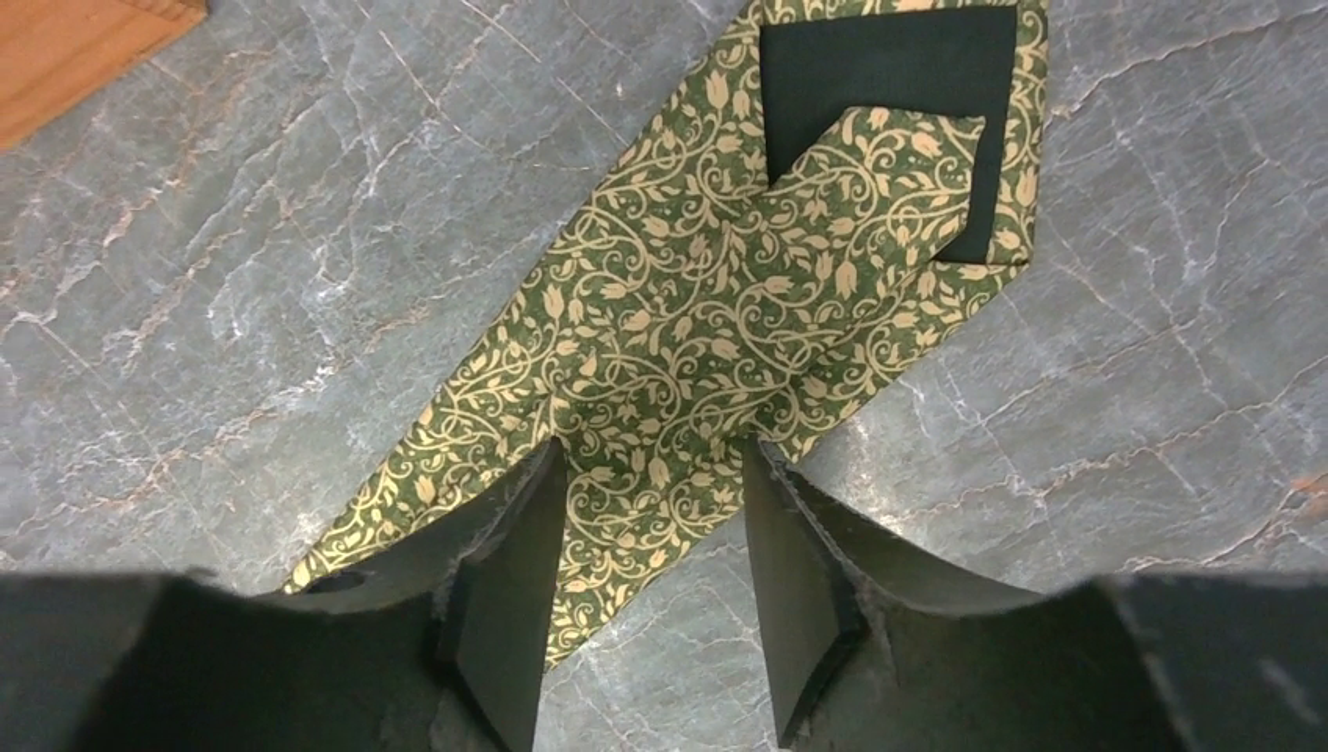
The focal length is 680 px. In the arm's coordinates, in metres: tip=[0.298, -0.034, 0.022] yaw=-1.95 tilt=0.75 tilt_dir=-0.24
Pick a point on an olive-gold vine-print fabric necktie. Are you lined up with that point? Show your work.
Olive-gold vine-print fabric necktie: pixel (735, 296)
Spot straight below the gripper: (658, 445)
Error right in the picture ≈ 0.016 m
Error up in the picture ≈ 0.035 m
Picture right, in the arm's axes = (cos(yaw), sin(yaw)) = (cos(-1.95), sin(-1.95)) = (-0.370, -0.929)
Picture up, in the arm's axes = (-sin(yaw), cos(yaw)) = (0.929, -0.370)
Move = error right × picture right + error up × picture up = 0.016 × (-0.370, -0.929) + 0.035 × (0.929, -0.370) = (0.027, -0.028) m
New position = tip + move = (0.298, -0.034) + (0.027, -0.028) = (0.325, -0.062) m
Distance to move = √(0.027² + (-0.028)²) = 0.039 m
Lined up (within 0.02 m)? 0.039 ≥ 0.02, so no
